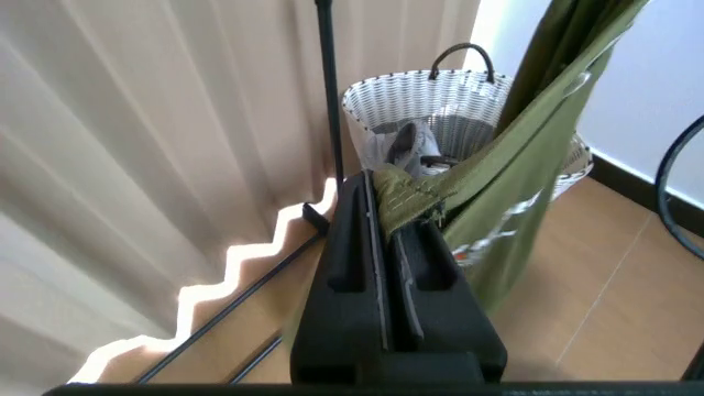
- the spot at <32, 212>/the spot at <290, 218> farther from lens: spot at <290, 218>
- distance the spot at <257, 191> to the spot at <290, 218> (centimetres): 24.4
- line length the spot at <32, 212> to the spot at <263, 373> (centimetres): 60.4
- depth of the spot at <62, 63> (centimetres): 47.5
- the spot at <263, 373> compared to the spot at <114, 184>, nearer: spot at <114, 184>
